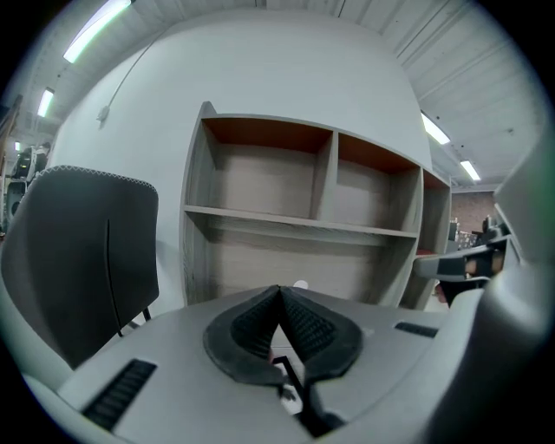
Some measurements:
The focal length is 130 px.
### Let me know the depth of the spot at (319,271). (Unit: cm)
40.2

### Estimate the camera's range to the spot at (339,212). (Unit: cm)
38.7

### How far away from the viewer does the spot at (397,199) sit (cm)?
35.5

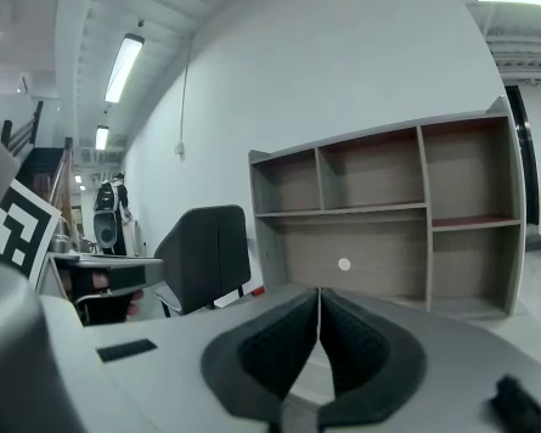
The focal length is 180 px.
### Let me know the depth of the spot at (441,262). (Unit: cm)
41.9

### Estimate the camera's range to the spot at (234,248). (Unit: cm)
86.3

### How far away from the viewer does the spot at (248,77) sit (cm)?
91.3

